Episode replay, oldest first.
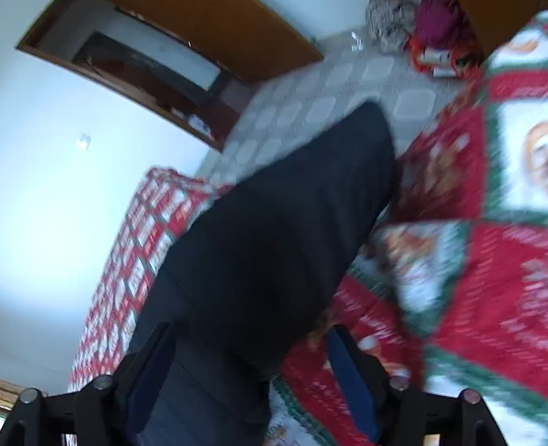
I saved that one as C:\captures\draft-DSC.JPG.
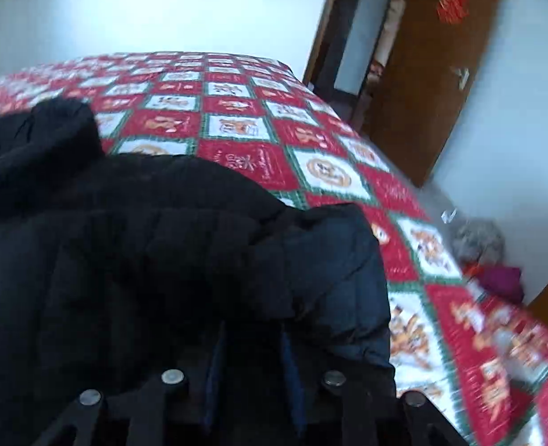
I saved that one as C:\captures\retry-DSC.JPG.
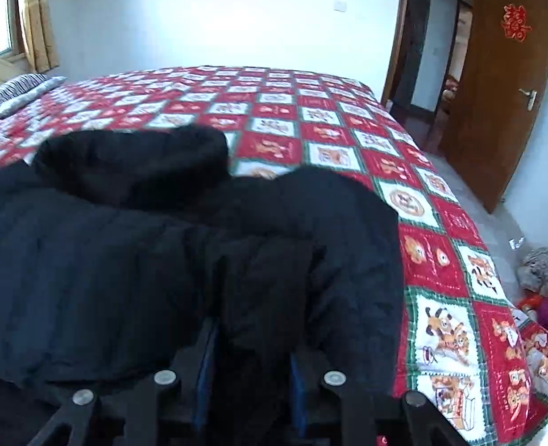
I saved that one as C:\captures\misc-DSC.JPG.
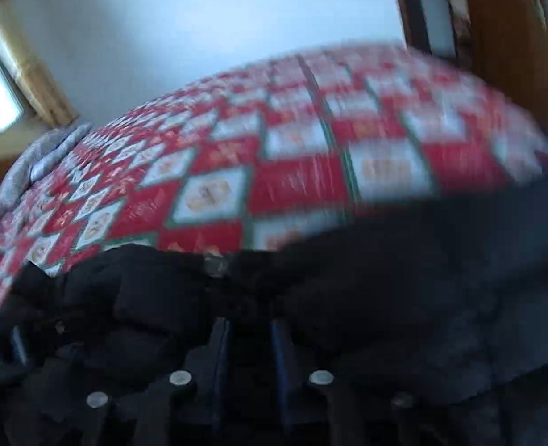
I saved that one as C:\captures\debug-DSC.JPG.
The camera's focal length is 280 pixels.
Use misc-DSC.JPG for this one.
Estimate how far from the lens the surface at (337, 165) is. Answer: It's about 1.2 ft away.
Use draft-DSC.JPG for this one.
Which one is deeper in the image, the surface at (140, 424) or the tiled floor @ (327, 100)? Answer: My answer is the tiled floor @ (327, 100).
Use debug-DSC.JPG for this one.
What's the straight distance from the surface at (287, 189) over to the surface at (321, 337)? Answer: 0.5 ft
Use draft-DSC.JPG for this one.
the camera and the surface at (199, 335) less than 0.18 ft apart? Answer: No.
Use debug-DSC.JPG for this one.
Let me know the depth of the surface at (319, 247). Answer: Estimated at 0.5 ft.
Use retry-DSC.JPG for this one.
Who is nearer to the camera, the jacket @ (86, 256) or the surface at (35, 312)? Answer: The surface at (35, 312), by the look of it.
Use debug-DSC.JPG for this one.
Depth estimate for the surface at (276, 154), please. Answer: 1.0 ft.
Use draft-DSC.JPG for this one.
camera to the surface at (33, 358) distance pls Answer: It's about 4.5 ft away.
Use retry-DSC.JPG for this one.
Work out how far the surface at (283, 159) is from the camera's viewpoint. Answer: Roughly 0.9 ft from the viewpoint.
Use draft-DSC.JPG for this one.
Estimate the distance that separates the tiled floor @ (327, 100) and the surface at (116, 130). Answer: About 4.6 ft, straight-line.
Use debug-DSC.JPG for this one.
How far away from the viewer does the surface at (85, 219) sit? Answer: The surface at (85, 219) sits about 1.2 ft away.
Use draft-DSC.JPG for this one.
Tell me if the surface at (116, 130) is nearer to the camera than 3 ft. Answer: No.
